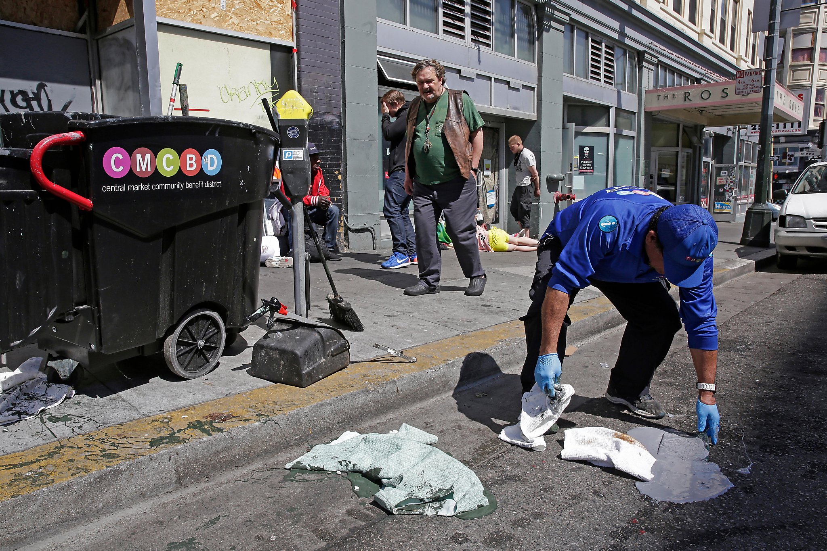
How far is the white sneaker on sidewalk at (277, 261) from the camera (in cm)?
691.8
